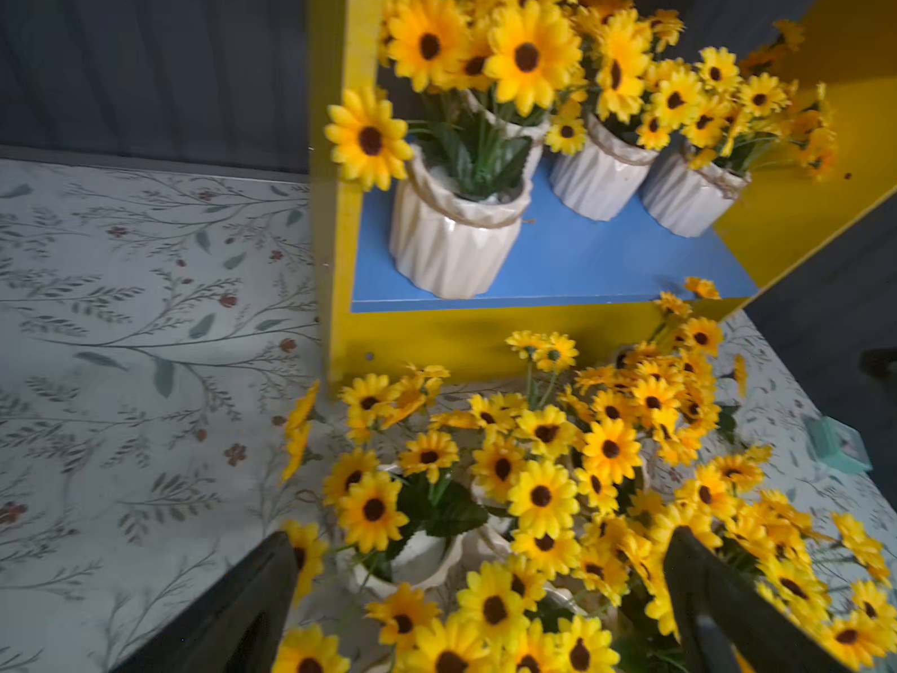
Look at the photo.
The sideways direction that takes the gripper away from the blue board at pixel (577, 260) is left.
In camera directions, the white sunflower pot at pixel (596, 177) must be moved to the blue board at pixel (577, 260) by 1 in to the left, 3 in down and 1 in back.
